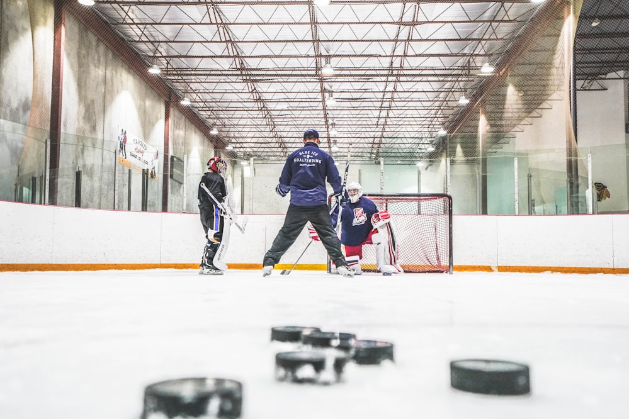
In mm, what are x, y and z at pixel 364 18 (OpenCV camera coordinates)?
(1218, -4681, 12707)

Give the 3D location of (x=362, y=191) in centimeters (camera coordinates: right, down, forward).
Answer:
(78, -29, 835)

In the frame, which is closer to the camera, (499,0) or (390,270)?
(390,270)

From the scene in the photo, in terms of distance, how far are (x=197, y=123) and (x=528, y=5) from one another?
1330 cm

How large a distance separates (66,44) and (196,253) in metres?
5.78

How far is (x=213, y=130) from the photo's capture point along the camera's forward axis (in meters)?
22.4

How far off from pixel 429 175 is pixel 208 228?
13.1 ft

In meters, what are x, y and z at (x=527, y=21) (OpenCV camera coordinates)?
(5.39, -4.76, 13.09)

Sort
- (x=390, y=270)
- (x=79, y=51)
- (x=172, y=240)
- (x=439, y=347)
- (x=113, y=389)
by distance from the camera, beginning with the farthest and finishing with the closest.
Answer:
1. (x=79, y=51)
2. (x=172, y=240)
3. (x=390, y=270)
4. (x=439, y=347)
5. (x=113, y=389)

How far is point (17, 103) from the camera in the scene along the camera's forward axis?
8.67 m

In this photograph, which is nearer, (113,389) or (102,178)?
(113,389)

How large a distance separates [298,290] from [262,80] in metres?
13.7

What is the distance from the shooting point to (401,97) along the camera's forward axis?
18918 millimetres

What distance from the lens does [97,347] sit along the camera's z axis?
1.52m

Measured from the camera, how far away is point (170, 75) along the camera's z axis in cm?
1609

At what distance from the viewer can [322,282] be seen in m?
4.96

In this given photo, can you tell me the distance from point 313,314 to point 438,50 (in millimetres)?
14248

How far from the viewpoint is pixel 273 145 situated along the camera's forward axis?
26.0 metres

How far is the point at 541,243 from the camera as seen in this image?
8.05m

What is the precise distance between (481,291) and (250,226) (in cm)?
524

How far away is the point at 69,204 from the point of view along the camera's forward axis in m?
7.28

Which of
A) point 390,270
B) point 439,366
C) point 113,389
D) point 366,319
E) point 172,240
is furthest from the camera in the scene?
point 172,240

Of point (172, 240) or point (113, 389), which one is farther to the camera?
point (172, 240)
